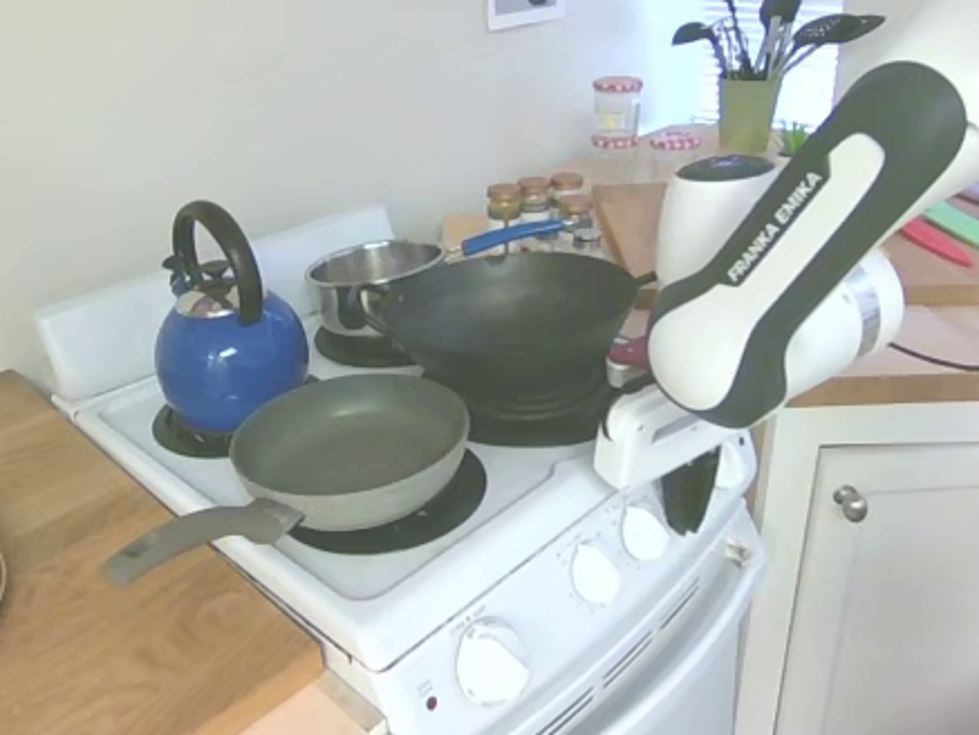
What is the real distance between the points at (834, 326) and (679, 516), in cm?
29.9
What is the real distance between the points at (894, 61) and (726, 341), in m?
0.17
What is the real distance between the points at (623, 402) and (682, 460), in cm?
9.2
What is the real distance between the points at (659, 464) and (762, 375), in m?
0.21
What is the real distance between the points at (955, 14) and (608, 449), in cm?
39.2
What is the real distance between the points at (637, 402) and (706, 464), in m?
0.13
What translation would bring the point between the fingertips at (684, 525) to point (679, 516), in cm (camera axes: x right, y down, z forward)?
-1.0, -1.3, -1.8
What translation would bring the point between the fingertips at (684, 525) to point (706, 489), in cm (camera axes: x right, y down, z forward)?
1.1, -3.8, -2.6
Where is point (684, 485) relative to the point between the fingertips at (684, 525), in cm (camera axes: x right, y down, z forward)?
-1.5, -4.7, -4.6
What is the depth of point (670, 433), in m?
0.70
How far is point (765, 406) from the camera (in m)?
0.53
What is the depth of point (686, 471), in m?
0.74
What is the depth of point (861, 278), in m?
0.56
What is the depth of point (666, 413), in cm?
68.6
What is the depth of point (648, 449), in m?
0.69
